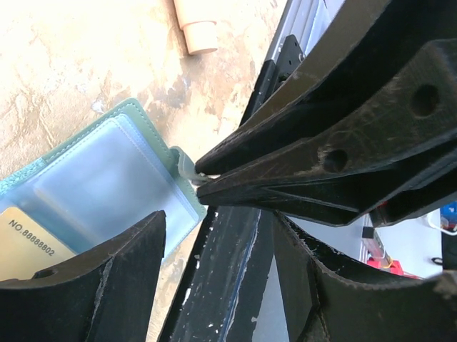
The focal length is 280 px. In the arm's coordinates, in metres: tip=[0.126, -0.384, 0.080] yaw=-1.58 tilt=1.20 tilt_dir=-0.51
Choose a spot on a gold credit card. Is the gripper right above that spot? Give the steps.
Gold credit card: pixel (31, 249)
Where the gripper would land: (141, 216)
Offset right in the image ≈ -0.068 m
Offset up in the image ≈ -0.014 m
Image right, in the arm's axes = (cos(yaw), sin(yaw)) = (cos(-1.58), sin(-1.58)) = (-0.009, -1.000)
Image up, in the arm's axes = (-sin(yaw), cos(yaw)) = (1.000, -0.009)
Move = offset right × image right + offset up × image up = -0.068 × (-0.009, -1.000) + (-0.014) × (1.000, -0.009) = (-0.013, 0.068) m
New position = tip + move = (0.126, -0.384) + (-0.013, 0.068) = (0.113, -0.316) m
Distance to move = √((-0.013)² + 0.068²) = 0.069 m
Lined up (within 0.02 m)? 0.069 ≥ 0.02, so no
